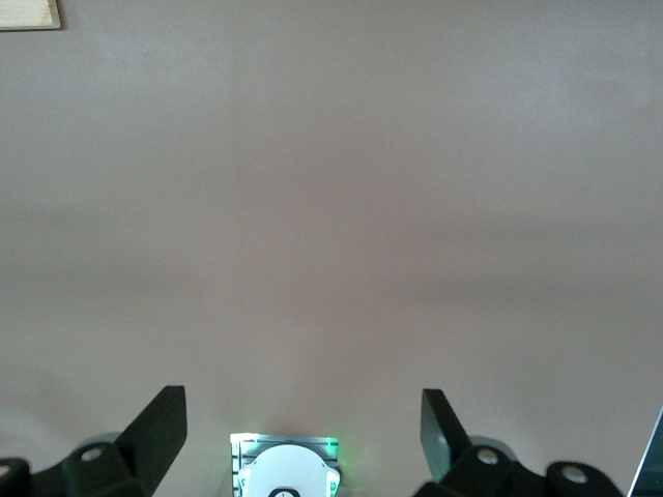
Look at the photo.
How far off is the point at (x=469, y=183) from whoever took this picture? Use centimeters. 59 centimeters.
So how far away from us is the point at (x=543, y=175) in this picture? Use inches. 23 inches.
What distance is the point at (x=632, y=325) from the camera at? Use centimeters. 67 centimeters.
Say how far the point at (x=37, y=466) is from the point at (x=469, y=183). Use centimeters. 93 centimeters.
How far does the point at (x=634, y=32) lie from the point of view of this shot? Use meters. 0.53 meters.
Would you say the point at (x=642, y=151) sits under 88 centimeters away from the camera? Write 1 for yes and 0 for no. 1
